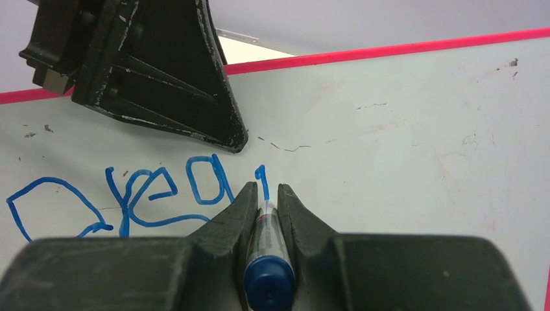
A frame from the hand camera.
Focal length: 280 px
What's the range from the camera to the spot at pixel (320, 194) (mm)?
188 millimetres

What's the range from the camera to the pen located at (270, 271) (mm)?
67 millimetres

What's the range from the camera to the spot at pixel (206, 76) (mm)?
132 millimetres

